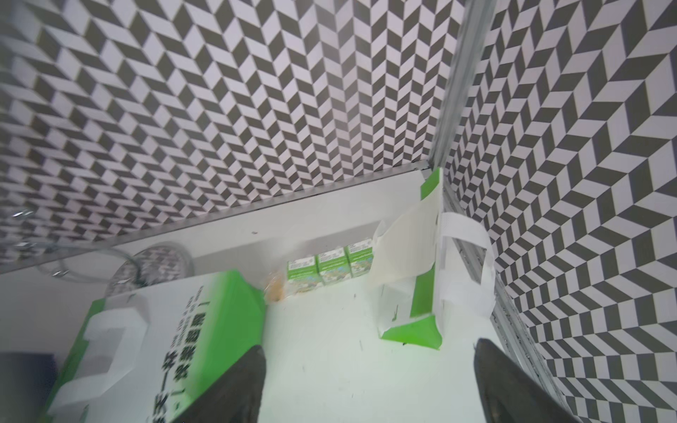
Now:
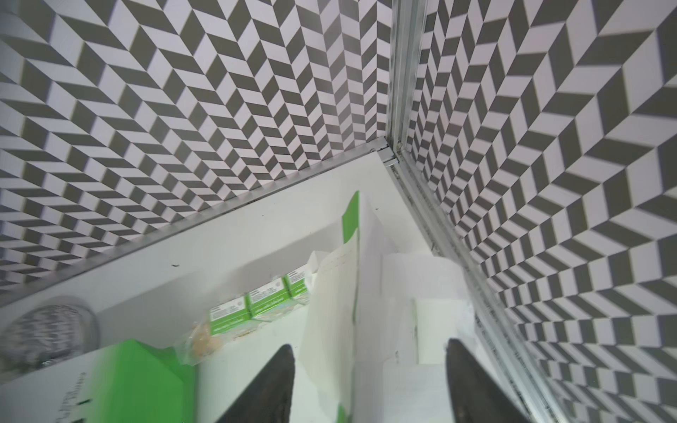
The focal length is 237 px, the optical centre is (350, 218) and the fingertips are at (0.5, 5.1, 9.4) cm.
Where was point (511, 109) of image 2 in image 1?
[534, 144]
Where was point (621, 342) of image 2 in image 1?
[611, 327]
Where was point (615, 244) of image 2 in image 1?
[606, 244]
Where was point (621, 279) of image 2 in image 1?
[610, 273]
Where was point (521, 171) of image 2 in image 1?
[539, 190]
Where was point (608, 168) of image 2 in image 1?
[599, 187]
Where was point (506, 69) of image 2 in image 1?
[532, 116]
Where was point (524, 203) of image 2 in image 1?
[540, 216]
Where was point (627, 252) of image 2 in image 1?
[613, 250]
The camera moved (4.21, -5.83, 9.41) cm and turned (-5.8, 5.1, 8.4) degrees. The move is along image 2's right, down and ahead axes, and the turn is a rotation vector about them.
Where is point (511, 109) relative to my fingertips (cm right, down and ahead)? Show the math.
Match in image 1: (534, 144)
Lens distortion: small
With the camera's turn undone = (534, 144) rotated by (5.8, -5.1, -8.4) degrees = (495, 98)
Parallax in x = 495 − 511 = -16 px
Pixels from centre = 495 − 350 = 145 px
Depth = (focal length × move right − pixels from centre × move ahead) / parallax = (237 × 4.21 − 145 × 9.41) / (-16) = (997.77 − 1364.45) / (-16) = -366.68 / (-16) = 22.9 cm
Right of the camera ≈ 15.5 cm
Down from the camera ≈ -9.9 cm
From the fingertips = (right, down, depth) − fingertips = (15.5, -9.9, 22.9) − (0.5, 5.1, 9.4) = (15.0, -15.0, 13.5) cm
If I closed now, would that point be between the fingertips? no
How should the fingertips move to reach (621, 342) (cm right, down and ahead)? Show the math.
Match in image 1: (611, 327)
Lens distortion: small
With the camera's turn undone = (611, 327) rotated by (5.8, -5.1, -8.4) degrees = (571, 259)
Parallax in y = 259 − 342 = -83 px
Pixels from centre = 259 − 218 = 41 px
Depth = (focal length × move down − pixels from centre × move ahead) / parallax = (237 × (-5.83) − 41 × 9.41) / (-83) = (-1381.71 − 385.81) / (-83) = -1767.52 / (-83) = 21.3 cm
Right of the camera ≈ 24.4 cm
Down from the camera ≈ 10.4 cm
From the fingertips = (right, down, depth) − fingertips = (24.4, 10.4, 21.3) − (0.5, 5.1, 9.4) = (23.9, 5.3, 11.9) cm
If I closed now, would that point be between the fingertips? no
